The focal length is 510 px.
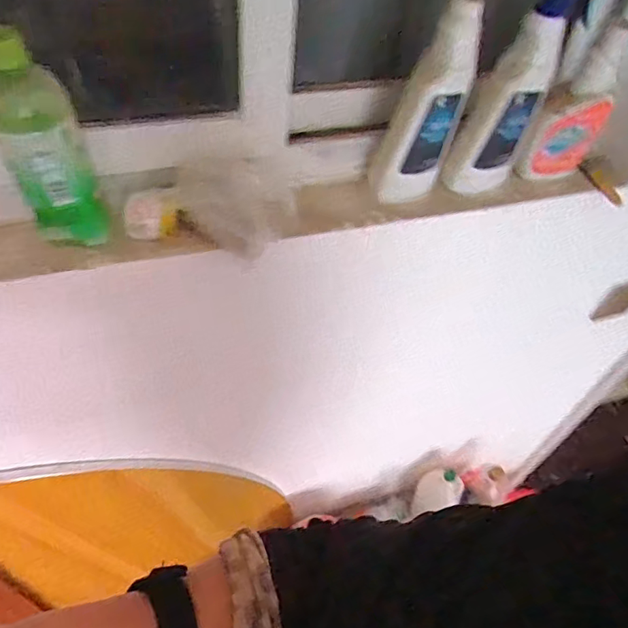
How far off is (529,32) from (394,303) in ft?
2.68

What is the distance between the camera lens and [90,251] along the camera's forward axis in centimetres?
53.7

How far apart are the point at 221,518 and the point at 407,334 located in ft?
2.03

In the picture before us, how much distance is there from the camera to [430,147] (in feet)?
1.94

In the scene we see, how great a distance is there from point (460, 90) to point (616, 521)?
0.44 meters

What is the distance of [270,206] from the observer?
539 mm

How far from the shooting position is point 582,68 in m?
0.58

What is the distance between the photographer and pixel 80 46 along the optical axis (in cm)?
51.4

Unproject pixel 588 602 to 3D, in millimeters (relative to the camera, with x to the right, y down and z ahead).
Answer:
(140, 148, 269)

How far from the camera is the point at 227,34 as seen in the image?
1.573 ft

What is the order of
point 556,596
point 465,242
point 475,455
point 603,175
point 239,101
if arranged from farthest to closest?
point 475,455 → point 465,242 → point 603,175 → point 239,101 → point 556,596

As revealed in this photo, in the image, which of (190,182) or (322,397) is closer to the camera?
(190,182)

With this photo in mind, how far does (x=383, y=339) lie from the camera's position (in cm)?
133.1

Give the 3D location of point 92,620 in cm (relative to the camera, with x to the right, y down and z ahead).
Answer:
(-11.2, 15.4, 26.1)

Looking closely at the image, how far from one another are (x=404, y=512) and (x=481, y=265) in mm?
706

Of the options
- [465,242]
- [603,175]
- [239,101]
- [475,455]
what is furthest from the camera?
[475,455]

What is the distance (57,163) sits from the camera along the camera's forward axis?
1.435 feet

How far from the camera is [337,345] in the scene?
1.40 m

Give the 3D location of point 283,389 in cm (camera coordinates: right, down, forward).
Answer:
(-8.5, 20.8, 142.3)

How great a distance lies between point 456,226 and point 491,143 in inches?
21.98

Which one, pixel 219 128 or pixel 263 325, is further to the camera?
pixel 263 325

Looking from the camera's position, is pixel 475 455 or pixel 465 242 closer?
pixel 465 242

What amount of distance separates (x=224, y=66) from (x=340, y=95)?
15.8 cm
